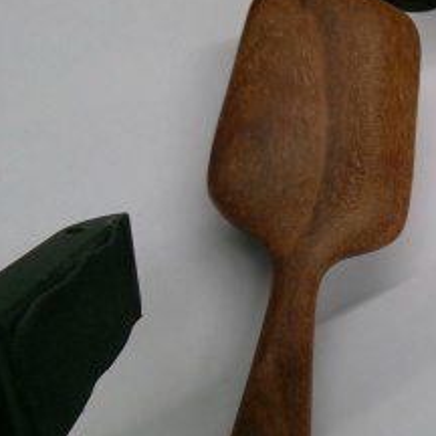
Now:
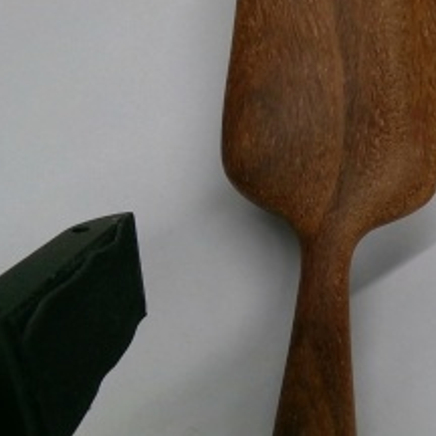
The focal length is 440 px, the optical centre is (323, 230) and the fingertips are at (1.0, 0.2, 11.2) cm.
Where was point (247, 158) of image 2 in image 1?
[232, 180]
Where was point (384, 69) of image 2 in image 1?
[363, 119]
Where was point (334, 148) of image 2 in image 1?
[313, 180]
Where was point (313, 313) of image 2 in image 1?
[279, 331]
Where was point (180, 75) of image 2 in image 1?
[174, 109]
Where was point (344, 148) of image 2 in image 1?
[322, 181]
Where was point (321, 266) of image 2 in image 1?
[291, 286]
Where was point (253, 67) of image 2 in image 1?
[246, 103]
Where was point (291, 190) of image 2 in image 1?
[270, 213]
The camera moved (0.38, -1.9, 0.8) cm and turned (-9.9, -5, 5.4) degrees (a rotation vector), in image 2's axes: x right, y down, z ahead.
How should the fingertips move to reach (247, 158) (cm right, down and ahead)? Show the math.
Same point in image 1: (232, 180)
Lens distortion: small
With the camera's turn undone = (232, 180) rotated by (9.9, 5, -5.4) degrees = (261, 109)
Disparity in y = 109 − 158 = -49 px
Pixels from centre = 109 − 230 = -121 px
Depth = (focal length × move down − pixels from centre × move ahead) ÷ disparity = (440 × (-1.9) − (-121) × 0.8) ÷ (-49) = (-836 − (-96.8)) ÷ (-49) = -739.2 ÷ (-49) = 15.1 cm
Right of the camera = (x − centre x) × depth ÷ focal length = (247 − 323) × 15.1 ÷ 440 = -2.6 cm
Down from the camera = (y − centre y) × depth ÷ focal length = (158 − 230) × 15.1 ÷ 440 = -2.5 cm
Offset = (right, down, depth) − fingertips = (-2.6, -2.5, 15.1) − (1.0, 0.2, 11.2) = (-3.6, -2.7, 3.9) cm
Between the fingers? no
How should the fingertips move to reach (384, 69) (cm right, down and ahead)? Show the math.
Same point in image 1: (363, 119)
Lens distortion: small
With the camera's turn undone = (363, 119) rotated by (9.9, 5, -5.4) degrees = (391, 26)
Disparity in y = 26 − 69 = -43 px
Pixels from centre = 26 − 230 = -204 px
Depth = (focal length × move down − pixels from centre × move ahead) ÷ disparity = (440 × (-1.9) − (-204) × 0.8) ÷ (-43) = (-836 − (-163.2)) ÷ (-43) = -672.8 ÷ (-43) = 15.6 cm
Right of the camera = (x − centre x) × depth ÷ focal length = (384 − 323) × 15.6 ÷ 440 = 2.2 cm
Down from the camera = (y − centre y) × depth ÷ focal length = (69 − 230) × 15.6 ÷ 440 = -5.7 cm
Offset = (right, down, depth) − fingertips = (2.2, -5.7, 15.6) − (1.0, 0.2, 11.2) = (1.2, -5.9, 4.4) cm
Between the fingers? no
